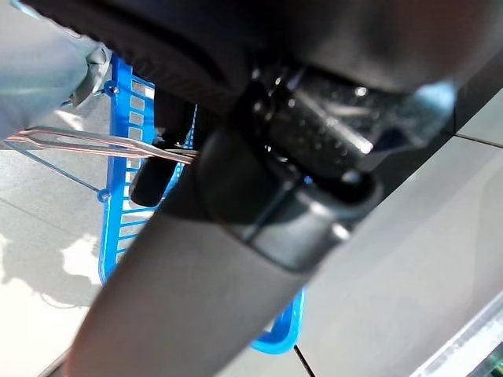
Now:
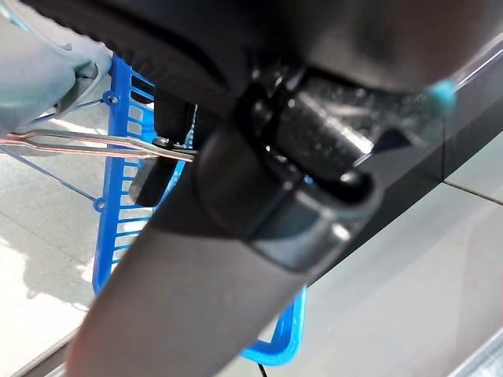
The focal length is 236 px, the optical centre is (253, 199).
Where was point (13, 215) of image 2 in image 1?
[25, 211]
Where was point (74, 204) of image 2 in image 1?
[81, 194]
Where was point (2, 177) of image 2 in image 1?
[7, 174]
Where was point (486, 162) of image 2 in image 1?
[499, 109]
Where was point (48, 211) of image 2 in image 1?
[58, 204]
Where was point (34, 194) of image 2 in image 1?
[41, 188]
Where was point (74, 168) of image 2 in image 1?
[76, 158]
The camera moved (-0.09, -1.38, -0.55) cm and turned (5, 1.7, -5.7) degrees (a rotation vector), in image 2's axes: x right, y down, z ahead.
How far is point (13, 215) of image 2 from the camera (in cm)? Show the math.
In image 1: (25, 211)
Lens distortion: small
With the camera's turn undone = (25, 211) rotated by (-5, -1.7, 5.7) degrees = (9, 208)
Disparity in y = 208 - 215 = -7 px, too small to triangulate
Estimated depth ≈ 42.3 cm
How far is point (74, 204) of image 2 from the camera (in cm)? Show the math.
In image 1: (81, 194)
Lens distortion: small
With the camera's turn undone = (81, 194) rotated by (-5, -1.7, 5.7) degrees = (71, 197)
Disparity in y = 197 - 204 = -7 px, too small to triangulate
Estimated depth ≈ 45.4 cm
